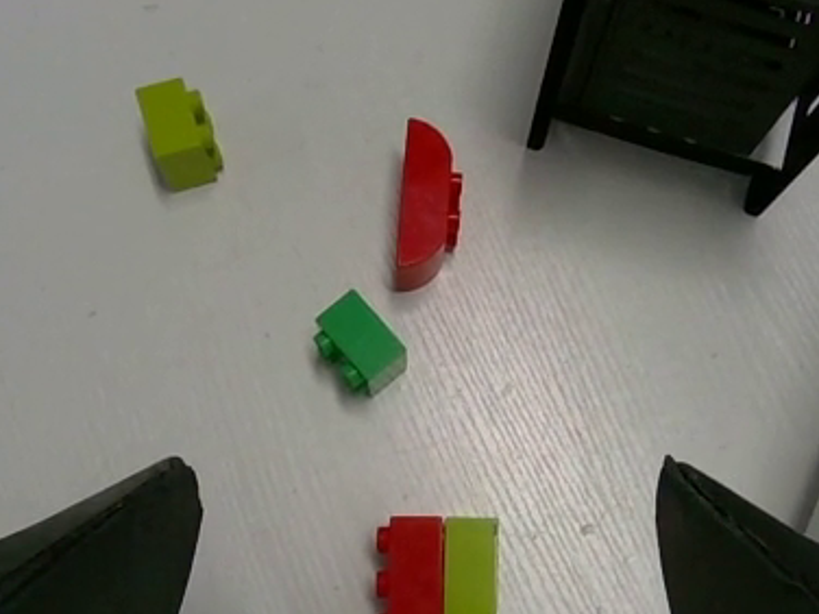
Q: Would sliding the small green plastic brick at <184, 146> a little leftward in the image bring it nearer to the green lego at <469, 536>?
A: No.
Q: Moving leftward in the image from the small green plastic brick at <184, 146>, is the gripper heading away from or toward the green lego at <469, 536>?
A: Away from.
